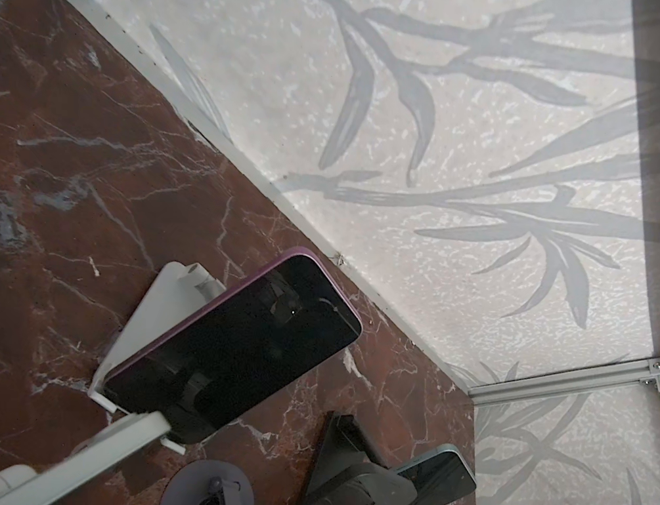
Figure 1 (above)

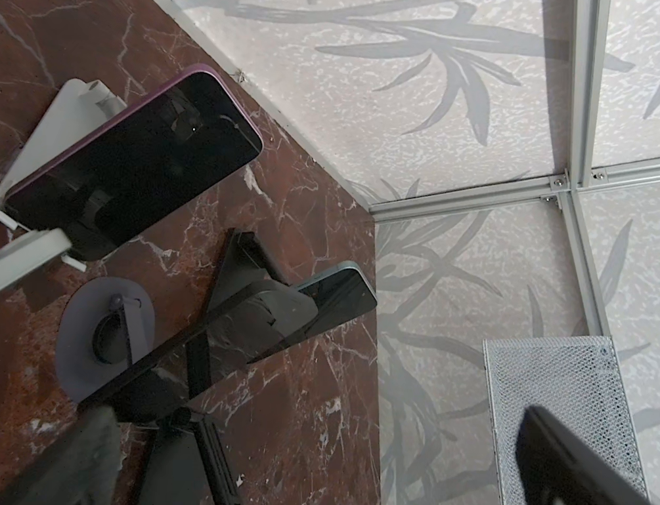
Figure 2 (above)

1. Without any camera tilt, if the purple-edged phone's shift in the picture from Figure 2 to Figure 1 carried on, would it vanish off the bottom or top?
Bottom
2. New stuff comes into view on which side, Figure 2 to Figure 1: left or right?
Left
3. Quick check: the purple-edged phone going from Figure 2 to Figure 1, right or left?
Right
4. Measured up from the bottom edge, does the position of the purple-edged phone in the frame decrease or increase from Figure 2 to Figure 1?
Decrease
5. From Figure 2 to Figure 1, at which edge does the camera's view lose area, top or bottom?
Bottom
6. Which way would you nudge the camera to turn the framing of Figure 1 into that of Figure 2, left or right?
Right
